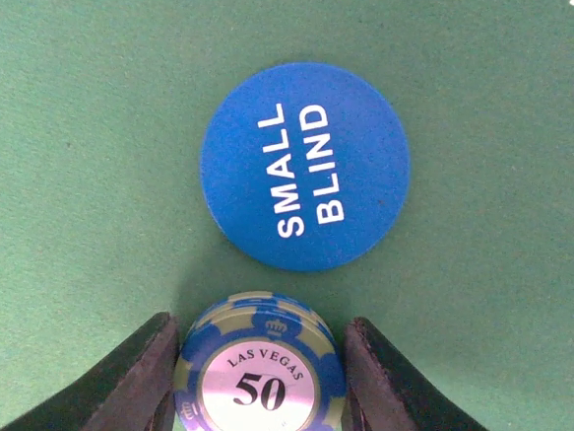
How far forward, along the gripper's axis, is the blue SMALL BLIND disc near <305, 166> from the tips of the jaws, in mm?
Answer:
12
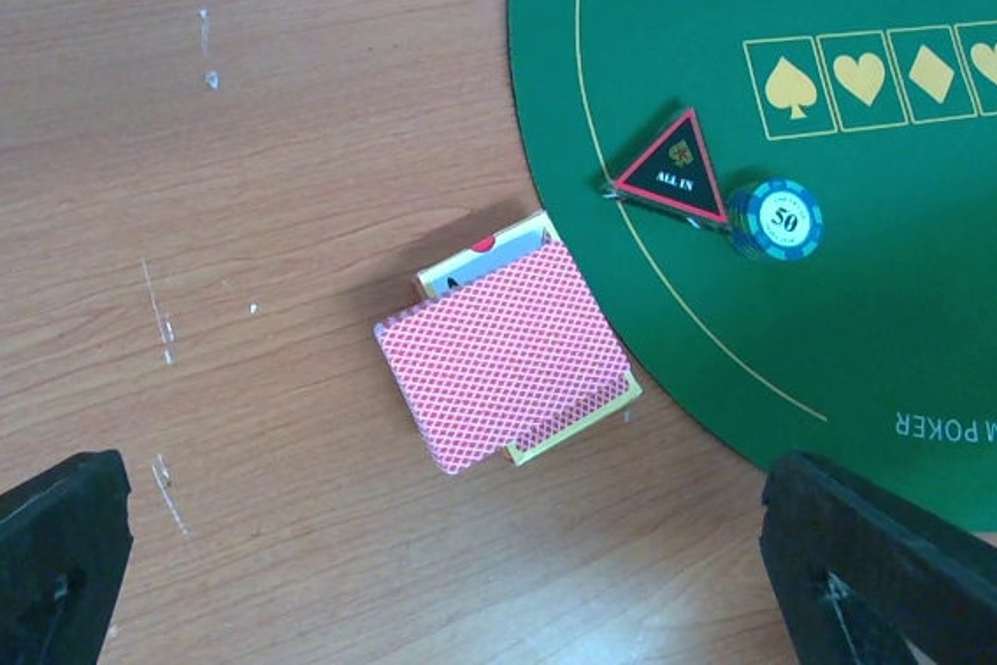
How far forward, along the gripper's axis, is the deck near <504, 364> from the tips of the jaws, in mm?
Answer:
163
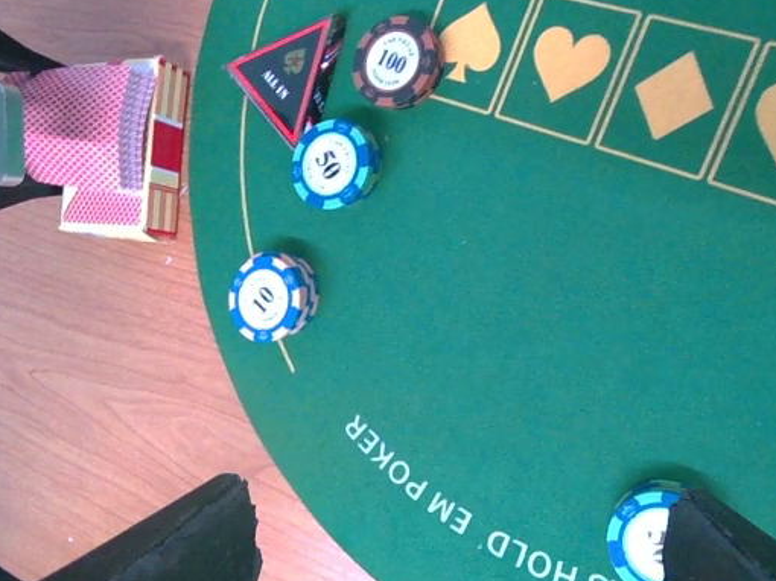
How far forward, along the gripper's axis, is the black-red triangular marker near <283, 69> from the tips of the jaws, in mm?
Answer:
230
